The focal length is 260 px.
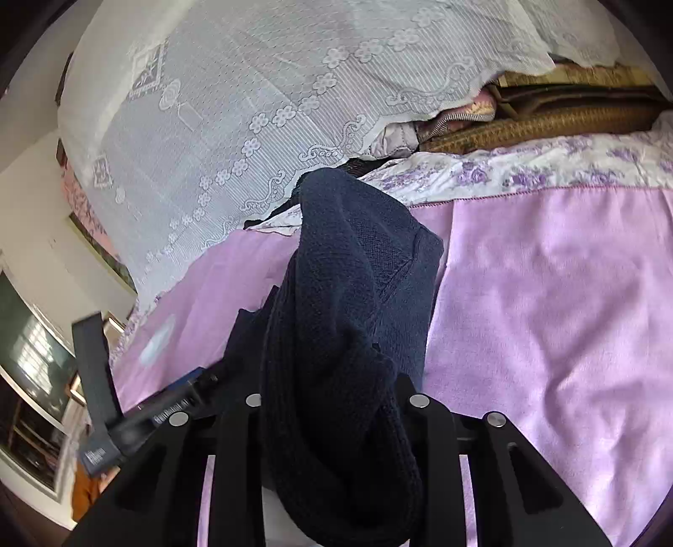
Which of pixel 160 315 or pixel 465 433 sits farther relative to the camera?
pixel 160 315

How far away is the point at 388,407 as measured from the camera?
0.263 ft

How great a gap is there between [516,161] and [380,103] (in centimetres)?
25.7

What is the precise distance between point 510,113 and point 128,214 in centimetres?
110.7

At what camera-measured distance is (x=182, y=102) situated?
408 mm

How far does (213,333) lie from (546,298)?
16.24 inches

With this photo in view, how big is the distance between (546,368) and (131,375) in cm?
73.6

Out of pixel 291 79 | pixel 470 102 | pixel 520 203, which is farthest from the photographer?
pixel 291 79

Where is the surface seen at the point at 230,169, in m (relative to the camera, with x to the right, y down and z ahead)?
(-0.258, -0.280, 0.538)

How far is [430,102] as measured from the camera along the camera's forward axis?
31.9cm

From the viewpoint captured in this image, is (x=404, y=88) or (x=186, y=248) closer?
(x=404, y=88)

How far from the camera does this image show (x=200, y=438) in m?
0.063

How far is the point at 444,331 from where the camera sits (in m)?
0.185

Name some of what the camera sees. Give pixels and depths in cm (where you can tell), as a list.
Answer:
- pink sheet [546,315]: 14.2 cm
- sweater [349,302]

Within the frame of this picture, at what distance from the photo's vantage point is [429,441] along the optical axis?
0.200ft

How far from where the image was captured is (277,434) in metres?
0.074

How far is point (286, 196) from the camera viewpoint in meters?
0.574

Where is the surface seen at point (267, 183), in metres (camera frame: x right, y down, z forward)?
(-0.165, -0.240, 0.555)
